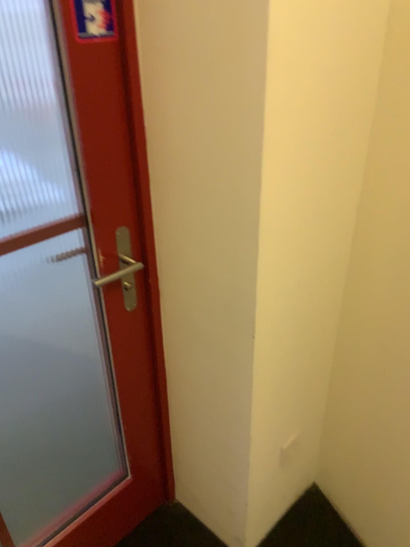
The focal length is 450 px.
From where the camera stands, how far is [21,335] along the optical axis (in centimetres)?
235

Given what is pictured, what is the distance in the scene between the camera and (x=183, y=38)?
80 cm

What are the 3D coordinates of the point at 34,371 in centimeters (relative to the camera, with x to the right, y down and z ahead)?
(-83, 51, 218)

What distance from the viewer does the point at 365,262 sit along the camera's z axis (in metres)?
1.13

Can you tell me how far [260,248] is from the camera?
2.88 ft

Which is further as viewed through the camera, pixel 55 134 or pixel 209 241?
pixel 55 134

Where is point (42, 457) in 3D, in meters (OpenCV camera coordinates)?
(-0.64, 0.75, 1.77)

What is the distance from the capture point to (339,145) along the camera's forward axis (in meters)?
0.96

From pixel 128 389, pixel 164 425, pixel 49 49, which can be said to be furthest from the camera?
pixel 164 425

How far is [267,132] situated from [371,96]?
362 mm

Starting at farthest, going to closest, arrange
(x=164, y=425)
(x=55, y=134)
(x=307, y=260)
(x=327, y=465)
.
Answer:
(x=55, y=134), (x=327, y=465), (x=164, y=425), (x=307, y=260)

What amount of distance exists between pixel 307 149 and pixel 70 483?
1.48 m

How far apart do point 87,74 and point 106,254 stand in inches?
14.9

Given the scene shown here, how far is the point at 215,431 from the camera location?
124 cm

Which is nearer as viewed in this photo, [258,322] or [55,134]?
[258,322]

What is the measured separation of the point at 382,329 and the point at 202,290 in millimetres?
473

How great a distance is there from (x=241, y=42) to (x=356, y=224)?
0.58m

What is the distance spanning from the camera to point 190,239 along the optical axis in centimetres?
100

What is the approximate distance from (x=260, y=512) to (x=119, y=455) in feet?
1.82

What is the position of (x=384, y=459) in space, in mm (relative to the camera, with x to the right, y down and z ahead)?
(495, 526, 1232)

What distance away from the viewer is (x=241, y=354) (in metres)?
1.01

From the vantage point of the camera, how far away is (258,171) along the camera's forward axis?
795 millimetres

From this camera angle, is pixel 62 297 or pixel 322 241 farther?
pixel 62 297
